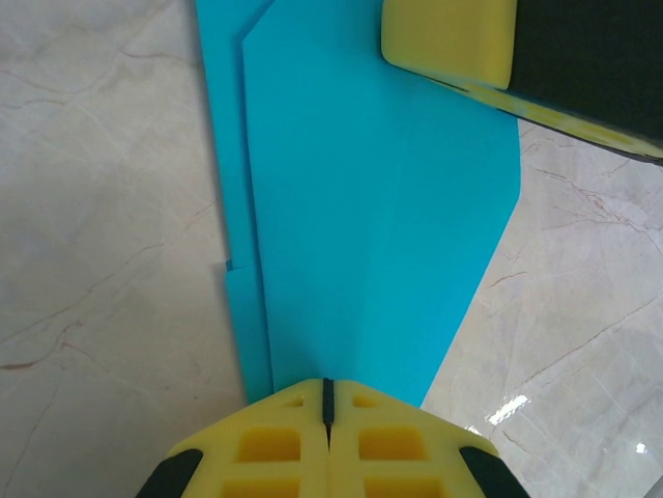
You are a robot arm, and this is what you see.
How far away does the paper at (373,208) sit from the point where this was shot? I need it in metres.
0.098 metres.

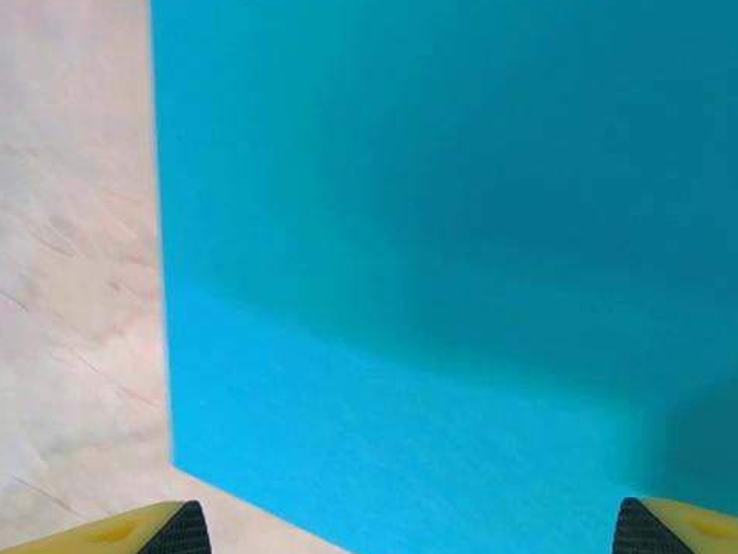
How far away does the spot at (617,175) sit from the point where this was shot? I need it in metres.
0.085 metres.

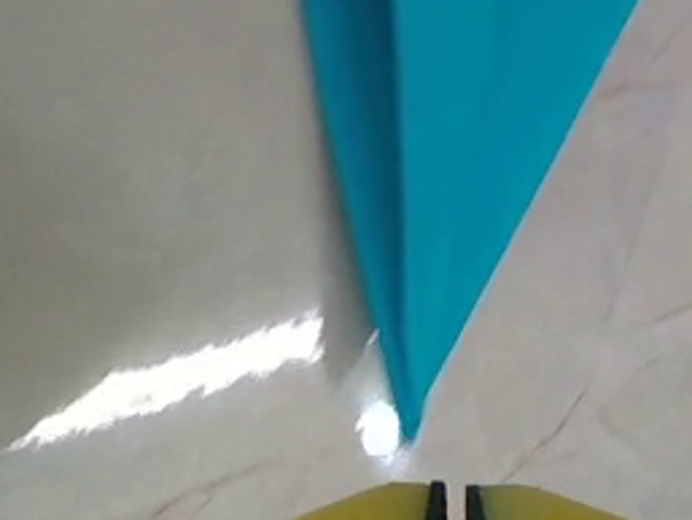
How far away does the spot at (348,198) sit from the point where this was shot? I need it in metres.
0.134 metres.

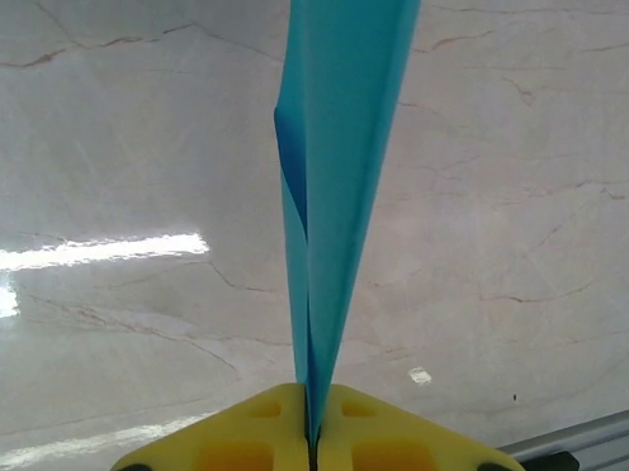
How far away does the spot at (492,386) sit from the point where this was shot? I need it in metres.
0.298 metres.

